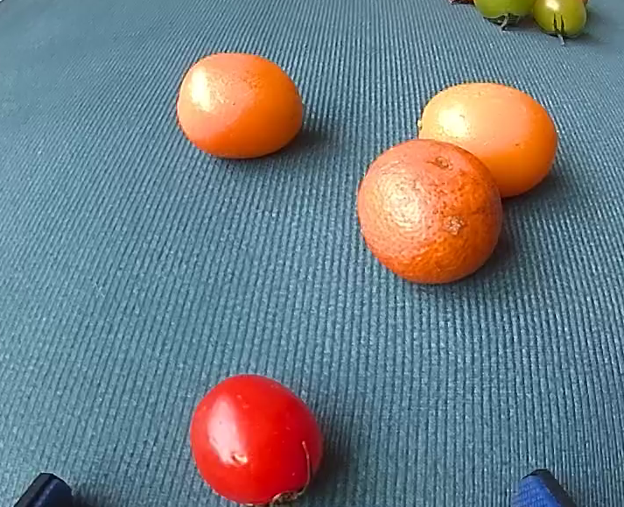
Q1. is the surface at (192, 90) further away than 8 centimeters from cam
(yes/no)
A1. yes

